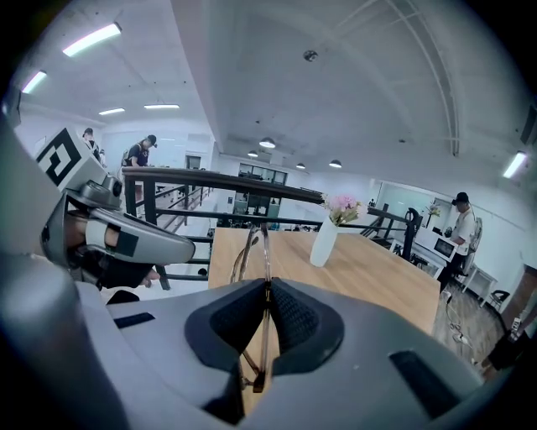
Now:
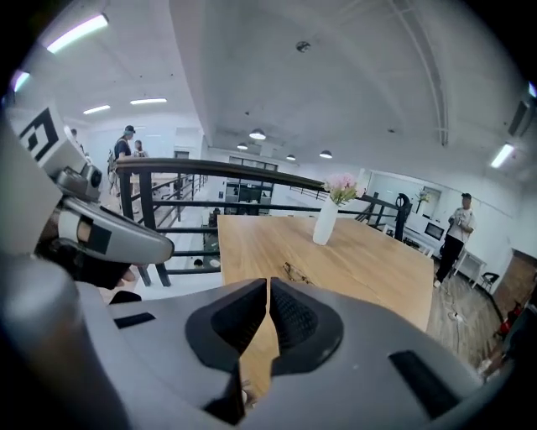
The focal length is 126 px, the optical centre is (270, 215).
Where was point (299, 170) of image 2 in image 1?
[308, 179]
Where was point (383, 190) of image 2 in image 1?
[394, 201]
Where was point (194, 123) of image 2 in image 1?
[205, 129]
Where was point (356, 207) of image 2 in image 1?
[362, 221]
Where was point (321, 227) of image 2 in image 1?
[319, 247]
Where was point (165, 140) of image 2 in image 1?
[178, 145]
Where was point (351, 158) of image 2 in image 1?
[361, 168]
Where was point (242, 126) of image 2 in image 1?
[252, 134]
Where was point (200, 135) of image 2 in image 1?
[212, 142]
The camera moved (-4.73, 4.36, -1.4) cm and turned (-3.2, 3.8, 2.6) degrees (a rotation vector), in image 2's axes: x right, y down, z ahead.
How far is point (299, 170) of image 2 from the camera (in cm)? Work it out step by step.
Match in image 1: (308, 179)
Lens distortion: small
With the camera's turn undone = (308, 179) rotated by (3.2, -3.8, -2.6) degrees = (298, 170)
Shift in x = 298 - 299 = -1 px, too small to triangulate
Depth ≈ 677.7 cm
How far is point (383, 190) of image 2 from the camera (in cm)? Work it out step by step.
Match in image 1: (394, 201)
Lens distortion: too large to triangulate
Depth ≈ 371.5 cm
